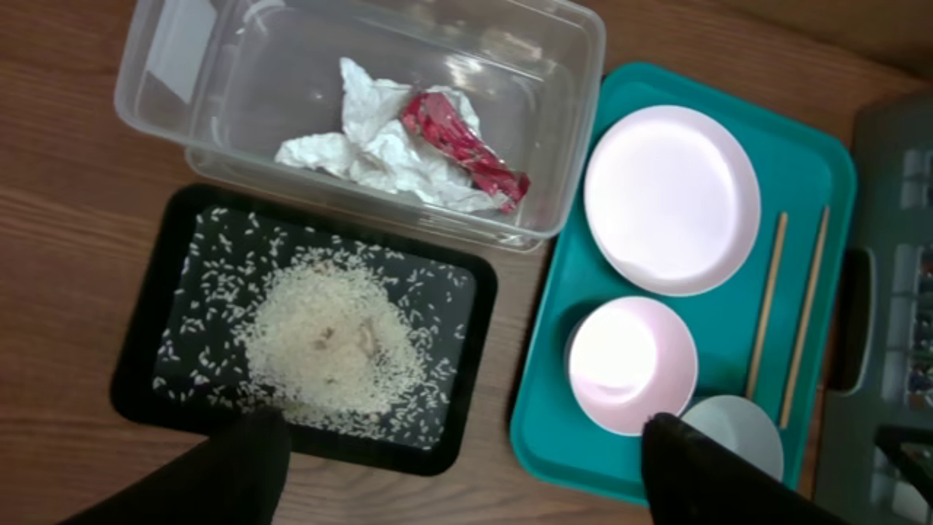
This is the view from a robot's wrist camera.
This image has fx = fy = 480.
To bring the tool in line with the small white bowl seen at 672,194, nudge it right.
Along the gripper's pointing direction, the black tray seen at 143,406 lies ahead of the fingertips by 0.220 m.
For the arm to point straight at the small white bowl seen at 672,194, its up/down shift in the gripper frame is 0.075 m down.
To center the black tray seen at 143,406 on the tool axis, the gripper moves 0.263 m left and 0.199 m down.
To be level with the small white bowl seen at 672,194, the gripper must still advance 0.390 m.
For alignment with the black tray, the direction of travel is left.
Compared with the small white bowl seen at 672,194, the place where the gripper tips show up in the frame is lower.
